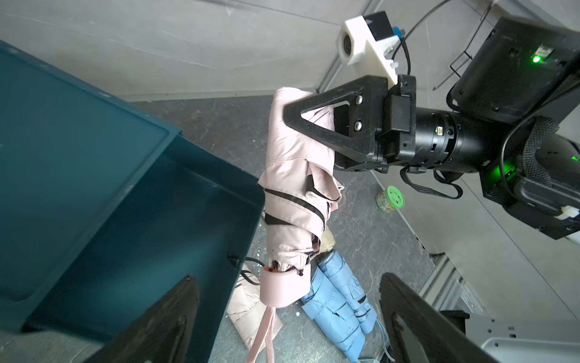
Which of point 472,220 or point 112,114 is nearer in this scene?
point 112,114

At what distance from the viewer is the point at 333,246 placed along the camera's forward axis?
1.682 feet

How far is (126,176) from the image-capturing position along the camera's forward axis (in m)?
0.190

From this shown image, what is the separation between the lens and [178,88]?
565mm

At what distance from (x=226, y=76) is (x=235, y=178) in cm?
45.5

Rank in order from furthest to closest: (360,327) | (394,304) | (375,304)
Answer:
(375,304) > (360,327) > (394,304)

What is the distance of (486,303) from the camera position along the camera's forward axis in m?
0.621

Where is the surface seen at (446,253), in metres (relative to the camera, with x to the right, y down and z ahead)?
(0.524, 0.248, 0.673)

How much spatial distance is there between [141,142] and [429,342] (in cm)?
26.1

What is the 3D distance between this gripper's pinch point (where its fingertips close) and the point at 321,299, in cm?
34.7

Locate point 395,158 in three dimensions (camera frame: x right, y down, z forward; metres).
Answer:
(0.080, -0.011, 0.153)

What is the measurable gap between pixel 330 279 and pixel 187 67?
598mm

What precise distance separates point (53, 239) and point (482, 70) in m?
0.344

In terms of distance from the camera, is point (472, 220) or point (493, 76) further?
point (472, 220)

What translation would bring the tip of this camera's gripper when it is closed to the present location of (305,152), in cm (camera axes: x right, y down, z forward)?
(1.3, -6.6, 6.5)

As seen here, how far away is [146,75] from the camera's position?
496mm

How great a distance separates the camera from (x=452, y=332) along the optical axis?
0.201 feet

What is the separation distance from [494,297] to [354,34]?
2.741 feet

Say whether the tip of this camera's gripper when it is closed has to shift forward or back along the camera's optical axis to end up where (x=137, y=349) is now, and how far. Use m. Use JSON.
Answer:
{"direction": "back", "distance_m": 0.036}

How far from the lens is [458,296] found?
0.603 meters

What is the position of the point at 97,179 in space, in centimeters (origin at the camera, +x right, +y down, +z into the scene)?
(-17.0, 0.5, 18.0)

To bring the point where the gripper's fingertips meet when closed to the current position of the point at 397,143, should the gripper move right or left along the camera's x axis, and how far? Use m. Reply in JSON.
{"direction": "right", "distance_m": 0.081}

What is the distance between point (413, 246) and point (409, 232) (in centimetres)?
4.2

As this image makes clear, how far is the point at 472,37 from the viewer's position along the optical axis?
508 millimetres

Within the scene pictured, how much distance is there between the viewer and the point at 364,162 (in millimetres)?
174

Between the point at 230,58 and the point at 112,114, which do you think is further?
the point at 230,58

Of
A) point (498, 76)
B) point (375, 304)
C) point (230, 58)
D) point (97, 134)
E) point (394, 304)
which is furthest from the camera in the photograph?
point (230, 58)
